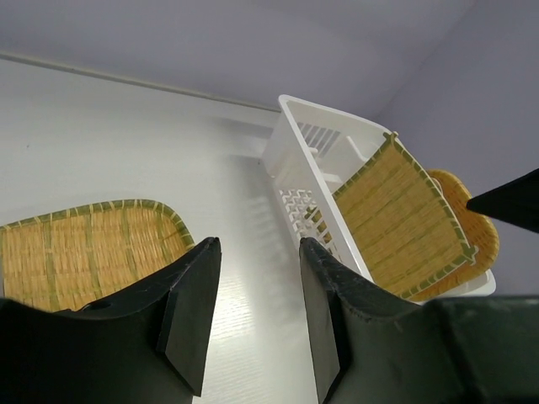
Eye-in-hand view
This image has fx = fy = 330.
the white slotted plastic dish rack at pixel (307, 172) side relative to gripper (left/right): right
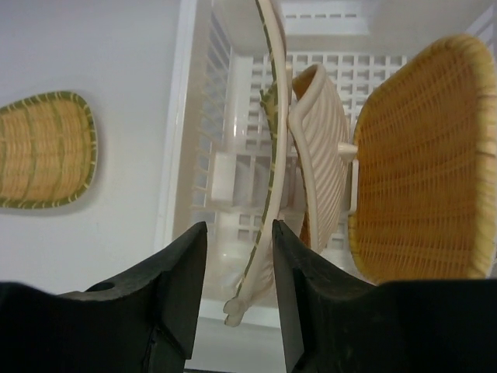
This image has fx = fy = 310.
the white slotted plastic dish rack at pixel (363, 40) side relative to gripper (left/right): right
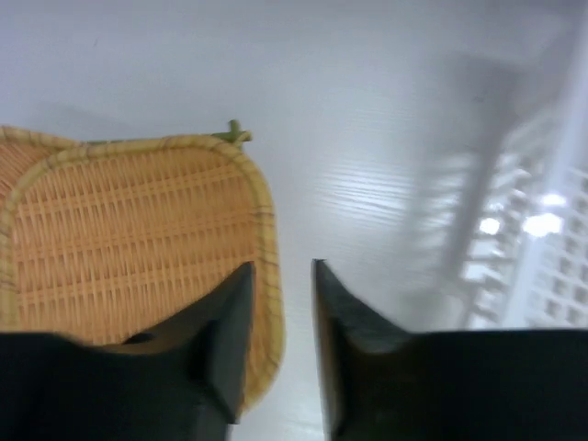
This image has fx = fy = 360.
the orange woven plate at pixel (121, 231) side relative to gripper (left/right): left
